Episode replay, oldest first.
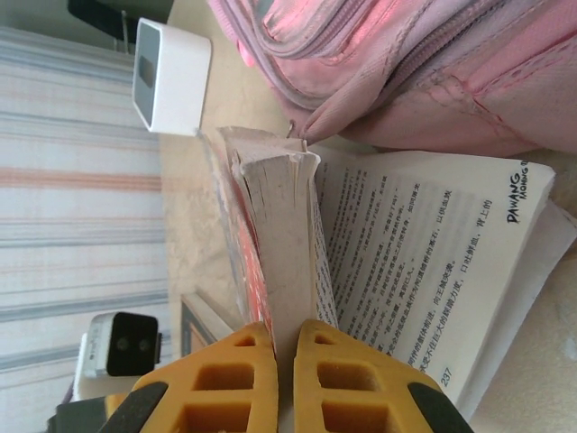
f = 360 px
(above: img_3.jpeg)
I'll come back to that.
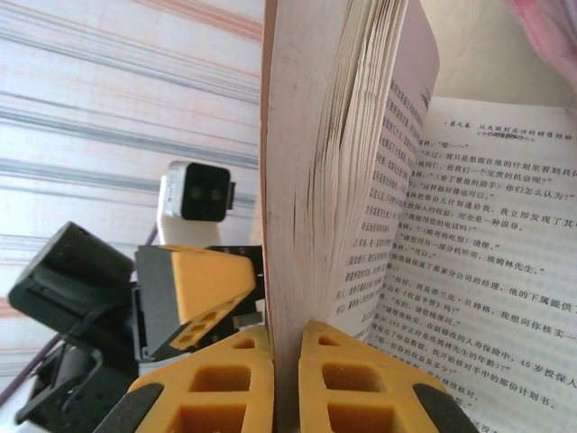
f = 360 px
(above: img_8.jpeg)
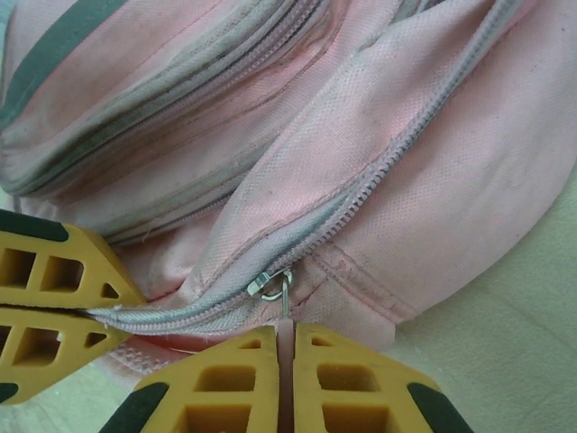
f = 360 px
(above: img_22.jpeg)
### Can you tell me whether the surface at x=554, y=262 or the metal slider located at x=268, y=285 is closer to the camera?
Measured from the camera, the closer of the surface at x=554, y=262 and the metal slider located at x=268, y=285 is the metal slider located at x=268, y=285.

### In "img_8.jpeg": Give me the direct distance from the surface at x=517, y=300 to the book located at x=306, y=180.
The surface at x=517, y=300 and the book located at x=306, y=180 sit about 167 millimeters from each other.

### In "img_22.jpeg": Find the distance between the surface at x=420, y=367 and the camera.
The distance from the camera to the surface at x=420, y=367 is 127 millimeters.

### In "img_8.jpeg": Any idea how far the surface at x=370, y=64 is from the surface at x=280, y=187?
The straight-line distance between the surface at x=370, y=64 and the surface at x=280, y=187 is 53 millimeters.

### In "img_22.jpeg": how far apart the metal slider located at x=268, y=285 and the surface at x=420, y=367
From the metal slider located at x=268, y=285 to the surface at x=420, y=367 it is 73 millimeters.

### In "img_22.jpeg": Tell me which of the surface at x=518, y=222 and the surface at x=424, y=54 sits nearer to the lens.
Of the surface at x=518, y=222 and the surface at x=424, y=54, the shallower in depth is the surface at x=424, y=54.

